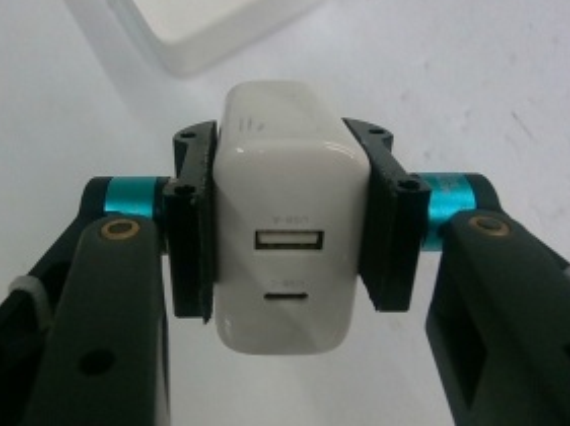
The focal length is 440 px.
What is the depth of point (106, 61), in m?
0.201
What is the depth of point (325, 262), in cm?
9.6
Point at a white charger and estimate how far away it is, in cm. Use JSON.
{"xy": [289, 163], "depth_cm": 8.8}
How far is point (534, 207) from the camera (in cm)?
17.8
